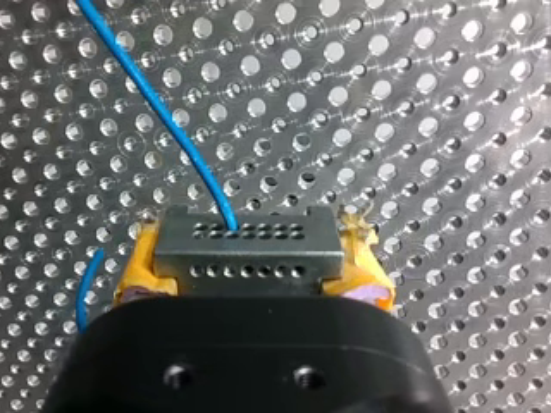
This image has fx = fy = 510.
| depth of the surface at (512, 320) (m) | 0.28 |
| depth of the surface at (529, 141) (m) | 0.25 |
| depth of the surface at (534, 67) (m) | 0.24 |
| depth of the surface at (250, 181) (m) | 0.27 |
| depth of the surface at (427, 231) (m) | 0.27 |
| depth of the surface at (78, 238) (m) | 0.30 |
